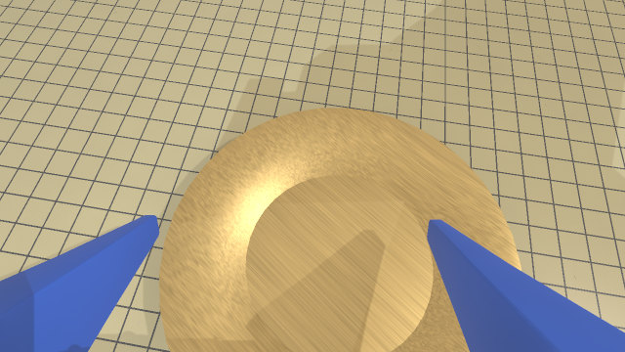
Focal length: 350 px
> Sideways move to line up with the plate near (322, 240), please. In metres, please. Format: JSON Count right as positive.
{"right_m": 0.012}
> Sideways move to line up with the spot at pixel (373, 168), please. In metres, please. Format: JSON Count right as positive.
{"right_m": 0.036}
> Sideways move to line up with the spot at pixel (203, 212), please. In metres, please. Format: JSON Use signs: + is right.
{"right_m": -0.039}
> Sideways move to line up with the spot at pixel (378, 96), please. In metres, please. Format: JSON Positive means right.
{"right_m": 0.042}
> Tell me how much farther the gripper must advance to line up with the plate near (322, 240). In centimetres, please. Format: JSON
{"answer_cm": 1.6}
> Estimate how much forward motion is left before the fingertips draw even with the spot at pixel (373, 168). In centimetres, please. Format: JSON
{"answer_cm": 3.9}
